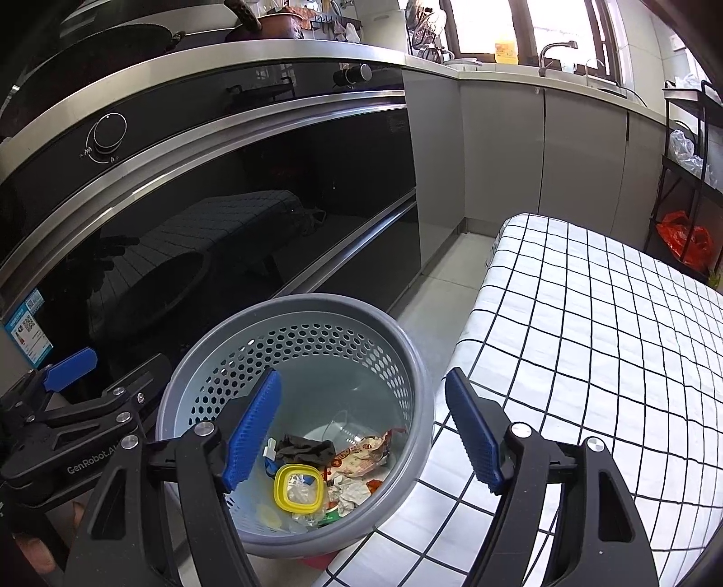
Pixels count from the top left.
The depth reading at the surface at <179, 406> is 23.7 cm.
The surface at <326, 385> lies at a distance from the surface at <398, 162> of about 56.6 cm.
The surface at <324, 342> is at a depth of 34.3 cm.
